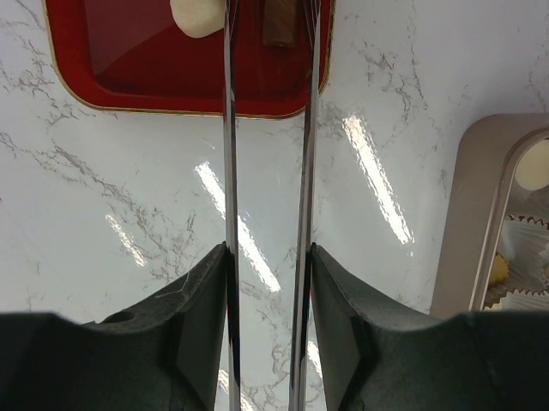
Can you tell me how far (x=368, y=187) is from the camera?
23.5 centimetres

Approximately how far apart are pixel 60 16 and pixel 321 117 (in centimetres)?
17.0

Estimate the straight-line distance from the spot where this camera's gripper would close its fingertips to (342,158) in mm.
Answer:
109

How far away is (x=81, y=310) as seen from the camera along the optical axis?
11.78 inches

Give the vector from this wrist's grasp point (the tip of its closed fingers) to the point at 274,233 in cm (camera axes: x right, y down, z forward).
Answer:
(0.3, 0.0, 10.6)

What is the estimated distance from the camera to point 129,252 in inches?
10.73

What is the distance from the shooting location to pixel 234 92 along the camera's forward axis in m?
0.209

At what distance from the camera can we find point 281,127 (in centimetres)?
22.6

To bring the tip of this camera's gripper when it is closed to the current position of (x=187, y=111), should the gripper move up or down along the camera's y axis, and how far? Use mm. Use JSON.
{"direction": "up", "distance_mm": 79}

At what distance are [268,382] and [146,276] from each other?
0.150 m

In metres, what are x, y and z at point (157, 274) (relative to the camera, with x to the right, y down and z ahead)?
(-0.096, 0.057, 0.278)

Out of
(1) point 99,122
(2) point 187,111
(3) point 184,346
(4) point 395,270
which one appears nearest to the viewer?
(3) point 184,346

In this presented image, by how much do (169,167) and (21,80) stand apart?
116mm

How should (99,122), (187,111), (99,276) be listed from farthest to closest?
(99,276), (99,122), (187,111)

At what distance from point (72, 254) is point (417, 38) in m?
0.302

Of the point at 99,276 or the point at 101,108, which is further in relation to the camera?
the point at 99,276

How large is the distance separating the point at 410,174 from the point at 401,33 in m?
0.089

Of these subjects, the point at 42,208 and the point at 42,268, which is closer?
the point at 42,208

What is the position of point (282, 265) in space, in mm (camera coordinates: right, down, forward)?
(8, 46, 264)

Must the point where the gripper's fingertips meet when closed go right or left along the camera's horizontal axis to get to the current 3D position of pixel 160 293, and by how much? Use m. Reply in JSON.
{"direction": "left", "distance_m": 0.029}

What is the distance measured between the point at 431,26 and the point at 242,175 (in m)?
0.150

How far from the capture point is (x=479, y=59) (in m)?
0.201

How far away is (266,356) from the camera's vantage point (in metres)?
0.299

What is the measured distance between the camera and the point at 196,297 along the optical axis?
0.088m

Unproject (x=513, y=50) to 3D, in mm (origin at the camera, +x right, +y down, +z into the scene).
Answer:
(143, -93, 198)

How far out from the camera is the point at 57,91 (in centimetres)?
23.1
